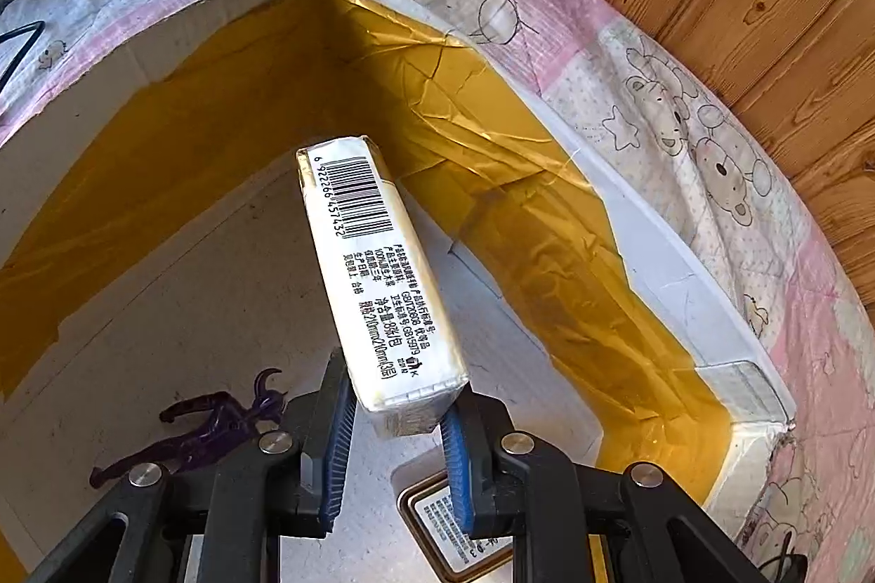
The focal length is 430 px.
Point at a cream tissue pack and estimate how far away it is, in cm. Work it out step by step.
Pixel: (374, 272)
Edge pixels: (329, 302), (430, 269)
Size in the image = sqrt((430 - 329)**2 + (302 - 269)**2) = 106 px
Physical size ~ 2.4 cm
Depth = focal length * physical size / size in the image = 430 * 2.4 / 106 = 9.7 cm
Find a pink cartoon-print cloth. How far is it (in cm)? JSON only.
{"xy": [676, 111], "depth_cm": 26.8}
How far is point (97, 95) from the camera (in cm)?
10.6
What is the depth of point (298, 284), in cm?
20.3
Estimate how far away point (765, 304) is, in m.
0.22
